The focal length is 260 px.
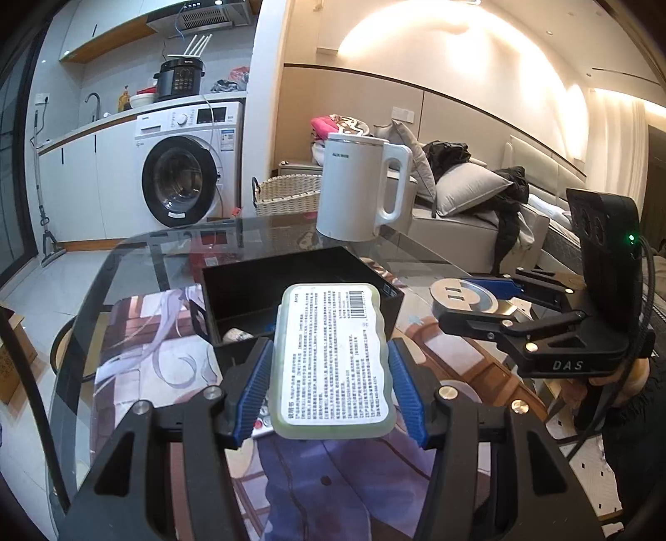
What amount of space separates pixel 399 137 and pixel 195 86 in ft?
3.763

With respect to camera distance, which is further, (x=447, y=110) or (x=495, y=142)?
(x=495, y=142)

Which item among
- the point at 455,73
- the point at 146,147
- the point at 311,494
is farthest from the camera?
the point at 455,73

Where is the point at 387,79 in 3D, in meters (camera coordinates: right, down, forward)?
(0.404, -1.427, 1.409)

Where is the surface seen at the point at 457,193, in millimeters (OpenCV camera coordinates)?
(680, -451, 1217)

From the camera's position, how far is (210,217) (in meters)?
1.197

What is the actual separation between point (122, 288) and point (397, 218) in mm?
550

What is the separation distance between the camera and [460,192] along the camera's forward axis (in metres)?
1.212

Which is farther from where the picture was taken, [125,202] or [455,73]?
[455,73]

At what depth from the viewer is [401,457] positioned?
0.163m

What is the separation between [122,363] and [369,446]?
0.262m

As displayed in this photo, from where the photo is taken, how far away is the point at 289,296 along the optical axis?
0.131m

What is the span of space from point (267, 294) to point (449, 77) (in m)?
2.213

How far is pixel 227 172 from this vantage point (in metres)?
1.118

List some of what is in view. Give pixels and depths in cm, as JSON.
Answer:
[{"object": "white washing machine", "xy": [187, 170], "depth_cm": 115.5}, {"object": "open black box", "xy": [243, 295], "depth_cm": 28.1}, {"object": "white printed label", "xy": [335, 357], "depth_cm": 10.9}]

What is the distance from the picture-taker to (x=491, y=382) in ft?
0.760

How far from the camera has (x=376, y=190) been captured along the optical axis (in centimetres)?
50.2

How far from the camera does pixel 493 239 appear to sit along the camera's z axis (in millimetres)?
1280
